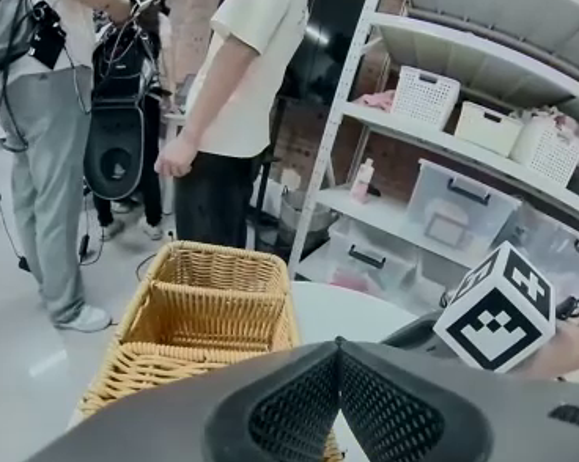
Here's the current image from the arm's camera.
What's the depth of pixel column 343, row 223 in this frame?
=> 122.8 centimeters.
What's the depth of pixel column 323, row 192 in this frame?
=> 115.5 centimeters.
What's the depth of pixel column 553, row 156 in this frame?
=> 56.4 centimeters.
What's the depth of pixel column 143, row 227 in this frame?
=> 158.4 centimeters.
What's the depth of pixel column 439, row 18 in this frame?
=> 97.7 centimeters.
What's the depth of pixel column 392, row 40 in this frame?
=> 86.6 centimeters.
